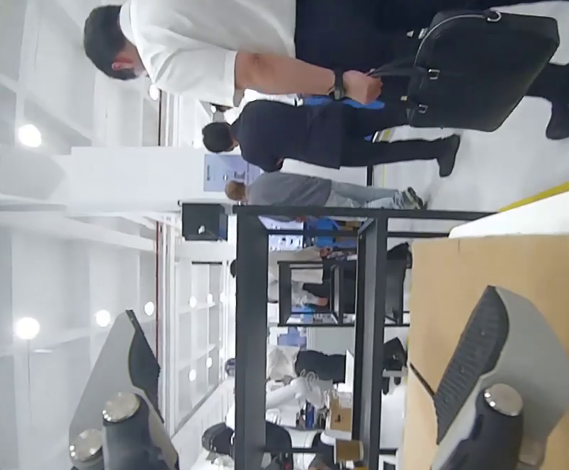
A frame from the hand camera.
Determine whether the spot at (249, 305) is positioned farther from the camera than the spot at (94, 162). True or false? false
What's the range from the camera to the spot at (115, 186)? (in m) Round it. The spot at (115, 186) sits about 3.6 metres away.
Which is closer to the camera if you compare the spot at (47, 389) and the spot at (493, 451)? Going with the spot at (493, 451).
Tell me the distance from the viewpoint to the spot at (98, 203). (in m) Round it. Approximately 3.7 metres.
